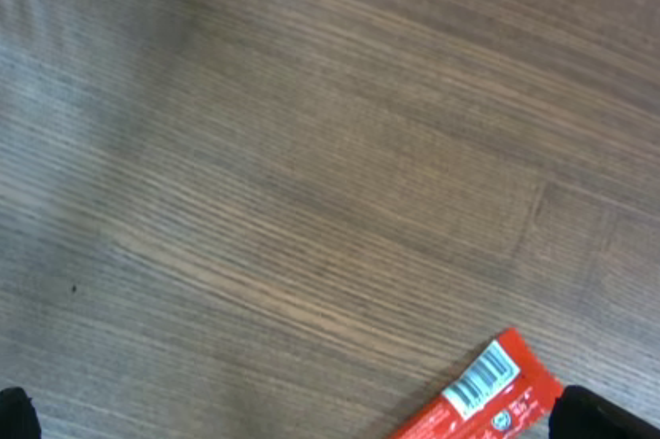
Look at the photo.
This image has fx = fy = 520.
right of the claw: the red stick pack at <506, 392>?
Yes.
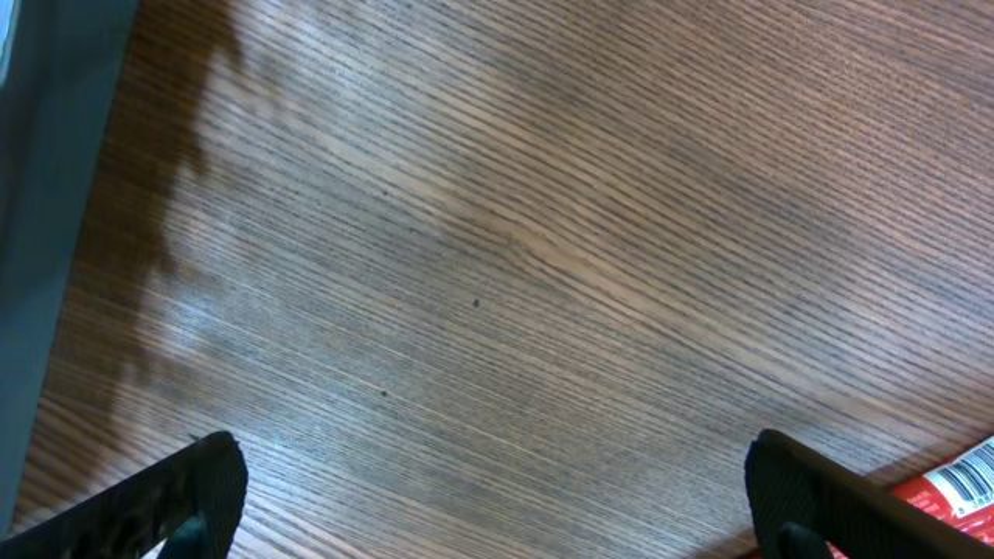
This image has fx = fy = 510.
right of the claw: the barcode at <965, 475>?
Yes.
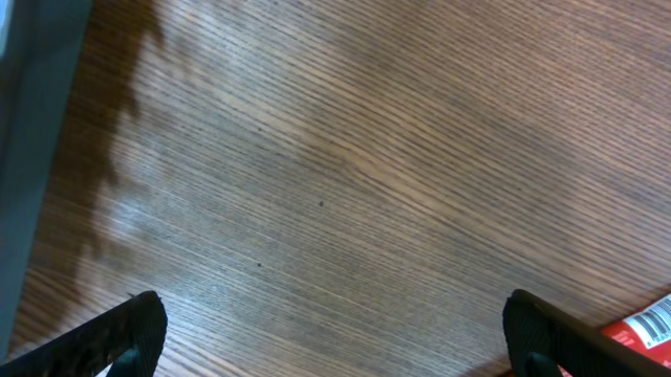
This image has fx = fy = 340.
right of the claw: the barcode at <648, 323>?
Yes.
